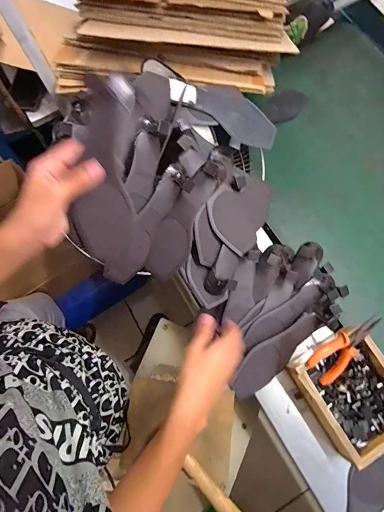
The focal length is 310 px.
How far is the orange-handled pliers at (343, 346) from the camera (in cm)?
55.1
